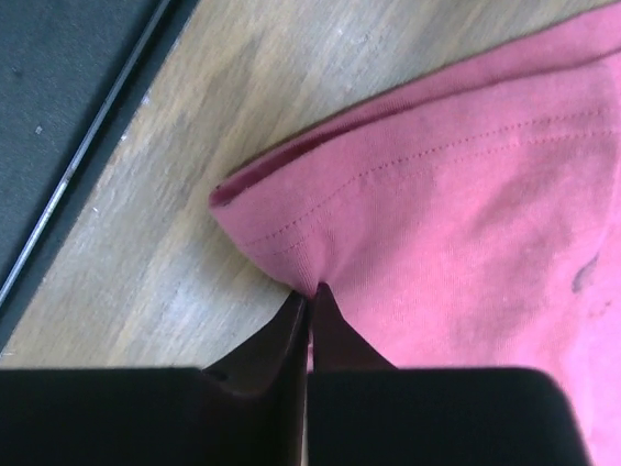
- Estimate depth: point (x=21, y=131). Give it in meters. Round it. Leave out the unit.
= 0.12
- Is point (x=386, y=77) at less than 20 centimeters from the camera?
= Yes.
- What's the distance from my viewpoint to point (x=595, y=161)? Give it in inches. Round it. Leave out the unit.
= 6
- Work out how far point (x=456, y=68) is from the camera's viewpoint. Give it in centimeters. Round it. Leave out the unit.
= 13
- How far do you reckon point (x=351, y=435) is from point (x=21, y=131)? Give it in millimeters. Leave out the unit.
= 125
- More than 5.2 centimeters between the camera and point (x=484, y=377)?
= No.
